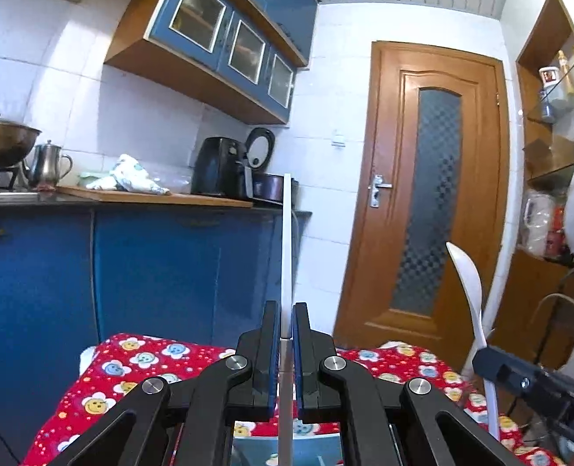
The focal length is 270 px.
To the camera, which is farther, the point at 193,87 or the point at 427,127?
the point at 427,127

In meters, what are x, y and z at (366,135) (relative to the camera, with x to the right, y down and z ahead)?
(0.447, -0.553, 1.414)

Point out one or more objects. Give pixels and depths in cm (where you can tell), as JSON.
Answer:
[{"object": "thin white chopstick", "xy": [287, 245]}, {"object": "light blue utensil holder", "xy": [321, 465], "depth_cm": 12.9}, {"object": "wooden door", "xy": [426, 210], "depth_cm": 130.9}]

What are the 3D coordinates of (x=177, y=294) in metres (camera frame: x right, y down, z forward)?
(-0.326, 0.181, 0.750)

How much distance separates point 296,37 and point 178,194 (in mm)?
1284

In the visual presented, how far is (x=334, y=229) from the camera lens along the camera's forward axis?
153.3cm

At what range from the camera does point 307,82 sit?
5.084 feet

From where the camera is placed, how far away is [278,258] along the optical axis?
4.439 ft

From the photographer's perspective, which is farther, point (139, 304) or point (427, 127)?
point (427, 127)

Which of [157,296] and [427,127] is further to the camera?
[427,127]

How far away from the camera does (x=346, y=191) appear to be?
1.495m

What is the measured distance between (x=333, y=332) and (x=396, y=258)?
0.576 metres

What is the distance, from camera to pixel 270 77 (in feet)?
4.310

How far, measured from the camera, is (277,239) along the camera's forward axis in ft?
4.269

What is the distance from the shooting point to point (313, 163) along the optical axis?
1.566 meters

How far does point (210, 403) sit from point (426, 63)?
70.58 inches

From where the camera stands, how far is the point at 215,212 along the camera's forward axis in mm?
852

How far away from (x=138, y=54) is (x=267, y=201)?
0.926 m
